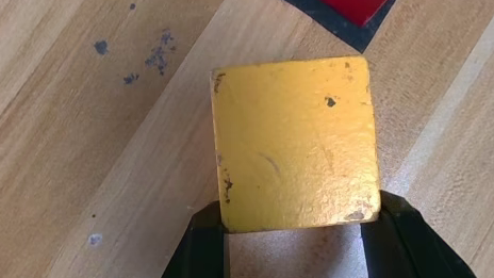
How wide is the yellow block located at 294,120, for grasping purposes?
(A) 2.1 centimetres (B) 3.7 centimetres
B
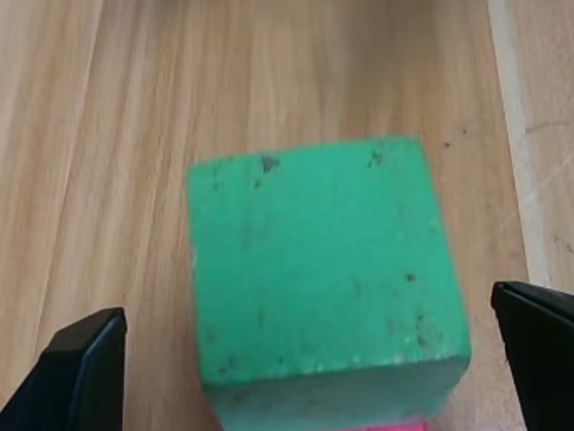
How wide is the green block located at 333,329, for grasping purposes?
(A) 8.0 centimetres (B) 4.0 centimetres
B
